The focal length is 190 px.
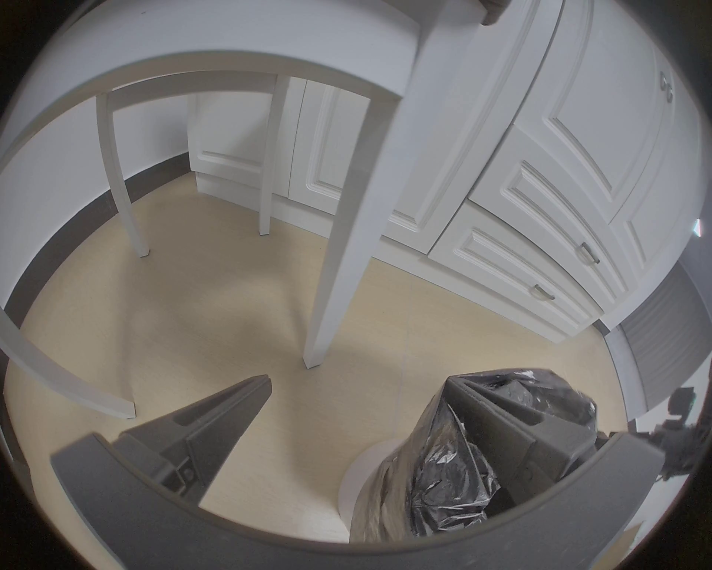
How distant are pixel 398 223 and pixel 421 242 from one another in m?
0.077

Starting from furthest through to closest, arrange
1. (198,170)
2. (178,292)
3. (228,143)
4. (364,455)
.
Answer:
(198,170) → (228,143) → (178,292) → (364,455)

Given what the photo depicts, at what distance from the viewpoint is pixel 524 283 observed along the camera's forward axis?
45.3 centimetres

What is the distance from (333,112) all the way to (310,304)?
0.403 meters

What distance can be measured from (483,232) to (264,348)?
0.530 m

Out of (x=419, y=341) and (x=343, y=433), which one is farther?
(x=419, y=341)

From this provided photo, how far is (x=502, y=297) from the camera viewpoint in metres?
0.519

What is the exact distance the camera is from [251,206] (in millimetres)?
536

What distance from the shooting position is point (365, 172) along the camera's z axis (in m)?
0.090

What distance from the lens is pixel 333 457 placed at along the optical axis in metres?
0.227

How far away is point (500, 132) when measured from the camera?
0.810 feet

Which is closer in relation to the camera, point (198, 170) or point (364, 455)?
point (364, 455)

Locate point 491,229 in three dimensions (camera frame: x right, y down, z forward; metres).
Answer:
(0.323, -0.134, 0.388)

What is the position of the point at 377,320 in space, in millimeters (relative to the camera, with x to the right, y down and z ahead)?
(48, 75, 419)

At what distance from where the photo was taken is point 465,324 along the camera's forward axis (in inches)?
19.41

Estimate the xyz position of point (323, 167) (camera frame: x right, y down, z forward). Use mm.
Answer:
(-74, -273, 397)

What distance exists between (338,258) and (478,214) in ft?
1.325

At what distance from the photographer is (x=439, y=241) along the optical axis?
0.451 metres

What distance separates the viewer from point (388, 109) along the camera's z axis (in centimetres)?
6.6

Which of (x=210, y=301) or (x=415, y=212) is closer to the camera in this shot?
(x=210, y=301)

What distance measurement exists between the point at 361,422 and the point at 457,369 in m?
0.256

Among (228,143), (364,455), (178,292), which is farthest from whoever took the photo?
(228,143)

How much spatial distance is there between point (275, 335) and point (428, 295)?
407 mm
